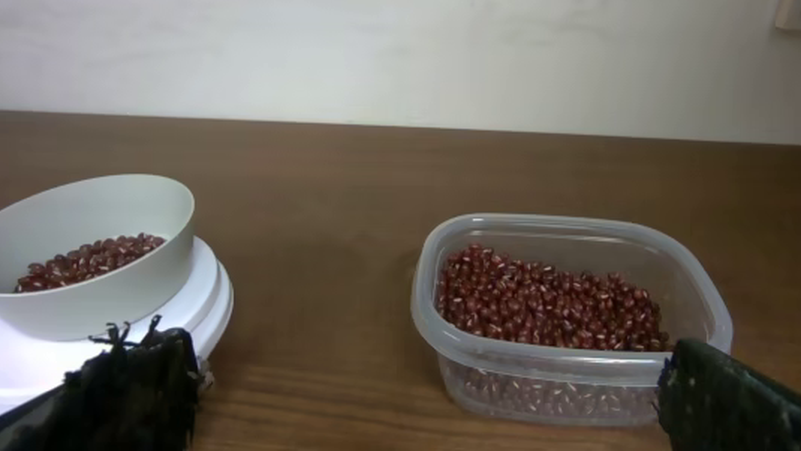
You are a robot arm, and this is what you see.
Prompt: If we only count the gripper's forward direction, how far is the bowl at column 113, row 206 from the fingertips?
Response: 22.1 cm in the pointing direction.

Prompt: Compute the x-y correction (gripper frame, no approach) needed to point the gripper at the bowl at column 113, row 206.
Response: The gripper should go 22.4 cm left and 8.3 cm down.

